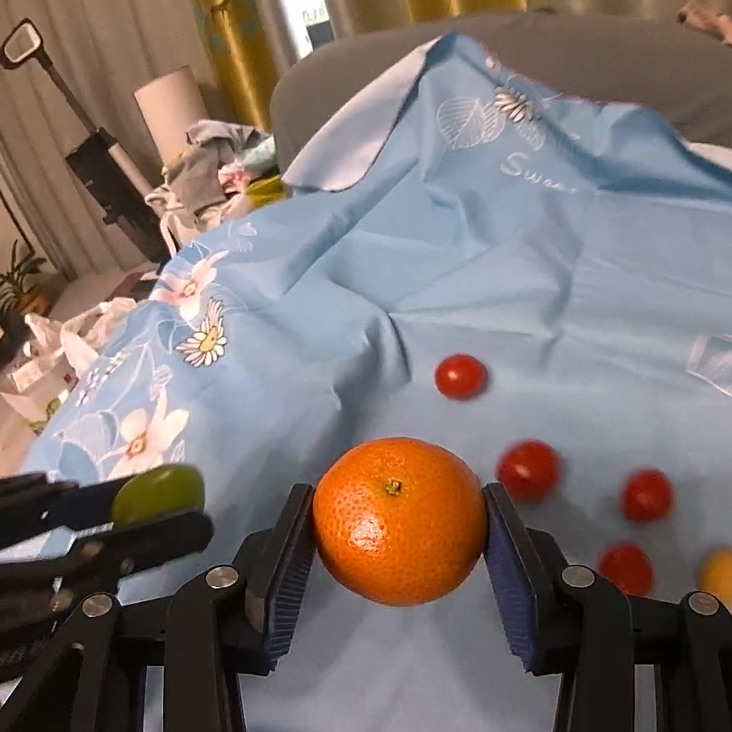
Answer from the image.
> In the camera image, which way should you move to go from the green fruit near (166, 489) toward the small yellow fruit near (723, 572), left or right? Format: JSON
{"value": "right"}
> Which side, right or left, should the arm veer to deliberately nudge the green fruit near (166, 489)? Format: JSON
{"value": "left"}
> From the camera's view, which side of the small yellow fruit near (723, 572) should you push, right or left, to slide it toward the orange near (400, 511)? Format: JSON
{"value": "right"}
> If the true camera distance of the green fruit near (166, 489) were mistakenly recorded as the distance of the orange near (400, 511), would the recorded value for the orange near (400, 511) be too high or too low? Format: JSON
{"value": "too high"}
> Making a collage where they overlap and the real depth order is kept, which of the orange near (400, 511) or the green fruit near (166, 489) goes behind? Format: JSON
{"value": "the green fruit"}
